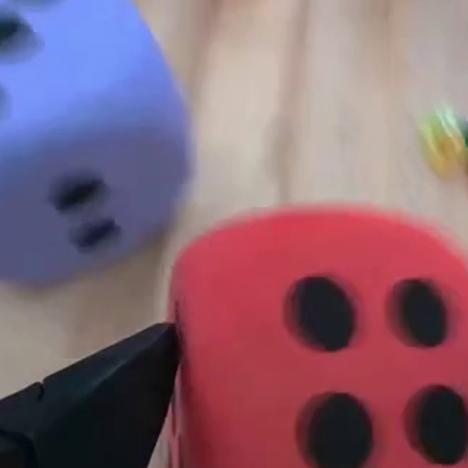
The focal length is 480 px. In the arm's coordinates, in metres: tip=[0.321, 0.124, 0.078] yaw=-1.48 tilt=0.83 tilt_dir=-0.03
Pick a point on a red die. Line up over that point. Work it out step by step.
Red die: pixel (338, 368)
Going straight down, the gripper lands at: (350, 343)
Gap right in the image ≈ -0.004 m
Gap up in the image ≈ -0.007 m
Image right, in the arm's axes = (cos(yaw), sin(yaw)) = (cos(-1.48), sin(-1.48)) = (0.091, -0.996)
Image up, in the arm's axes = (-sin(yaw), cos(yaw)) = (0.996, 0.091)
Move = gap right × image right + gap up × image up = -0.004 × (0.091, -0.996) + (-0.007) × (0.996, 0.091) = (-0.007, 0.003) m
Target = tip + move = (0.321, 0.124) + (-0.007, 0.003) = (0.314, 0.127) m
Length of the move = √((-0.007)² + 0.003²) = 0.008 m
Lined up before moving (within 0.02 m)? 0.008 < 0.02, so yes
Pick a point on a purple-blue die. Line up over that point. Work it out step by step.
Purple-blue die: pixel (10, 121)
Going straight down, the gripper lands at: (350, 343)
Gap right in the image ≈ -0.086 m
Gap up in the image ≈ 0.053 m
Image right, in the arm's axes = (cos(yaw), sin(yaw)) = (cos(-1.48), sin(-1.48)) = (0.091, -0.996)
Image up, in the arm's axes = (-sin(yaw), cos(yaw)) = (0.996, 0.091)
Move = gap right × image right + gap up × image up = -0.086 × (0.091, -0.996) + 0.053 × (0.996, 0.091) = (0.045, 0.090) m
Target = tip + move = (0.321, 0.124) + (0.045, 0.090) = (0.366, 0.214) m
Length of the move = √(0.045² + 0.090²) = 0.101 m
Lined up before moving (within 0.02 m)? 0.101 ≥ 0.02, so no
